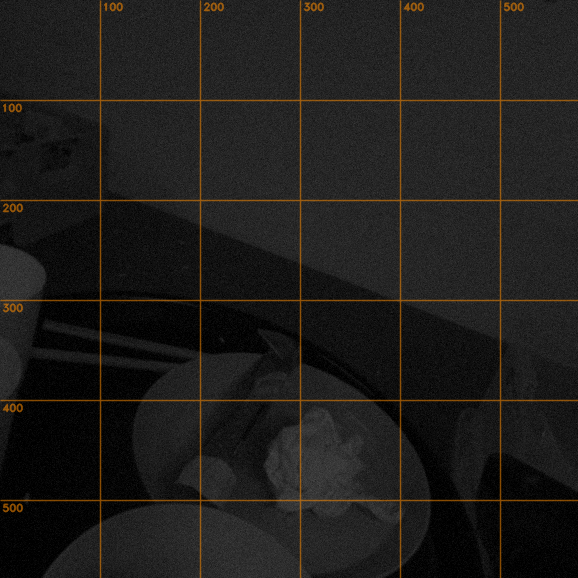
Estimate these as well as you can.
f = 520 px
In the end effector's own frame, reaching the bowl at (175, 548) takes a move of 24 millimeters to the left, 139 millimeters down and 97 millimeters forward.
